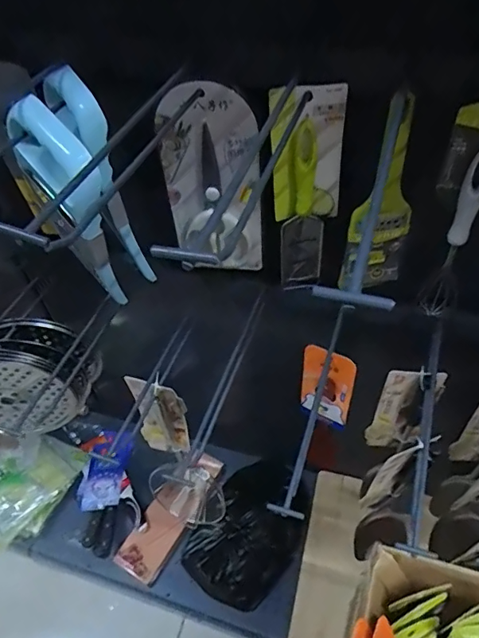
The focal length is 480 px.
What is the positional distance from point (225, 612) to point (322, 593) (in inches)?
8.47

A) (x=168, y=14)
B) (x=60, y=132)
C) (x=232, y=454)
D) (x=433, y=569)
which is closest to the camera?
(x=60, y=132)

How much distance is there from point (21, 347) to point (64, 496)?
2.051 ft

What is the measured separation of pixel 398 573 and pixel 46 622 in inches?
52.06

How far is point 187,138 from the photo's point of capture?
543mm

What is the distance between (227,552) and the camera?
104.1 cm

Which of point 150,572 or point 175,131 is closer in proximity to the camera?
point 175,131

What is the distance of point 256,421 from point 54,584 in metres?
0.802

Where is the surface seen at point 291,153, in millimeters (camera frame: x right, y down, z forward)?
(58, -183, 528)

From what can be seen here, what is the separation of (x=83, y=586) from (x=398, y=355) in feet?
4.026

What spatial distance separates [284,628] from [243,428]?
541 millimetres

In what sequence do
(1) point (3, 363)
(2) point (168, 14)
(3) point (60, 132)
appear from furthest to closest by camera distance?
(1) point (3, 363) → (2) point (168, 14) → (3) point (60, 132)

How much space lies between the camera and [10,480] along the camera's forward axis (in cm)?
122.1

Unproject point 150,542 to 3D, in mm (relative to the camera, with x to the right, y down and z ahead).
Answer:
(-209, 527, 1121)

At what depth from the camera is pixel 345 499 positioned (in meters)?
1.152

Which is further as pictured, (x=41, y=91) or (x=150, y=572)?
(x=150, y=572)

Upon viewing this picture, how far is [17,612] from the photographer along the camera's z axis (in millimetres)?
1431

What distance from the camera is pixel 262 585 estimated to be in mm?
1035

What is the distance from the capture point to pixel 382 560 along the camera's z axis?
54.9 cm

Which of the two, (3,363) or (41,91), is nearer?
(41,91)

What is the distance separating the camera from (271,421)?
1460 mm

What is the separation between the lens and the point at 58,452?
123.3 cm

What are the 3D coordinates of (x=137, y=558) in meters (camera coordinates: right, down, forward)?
(-0.235, 0.550, 1.096)
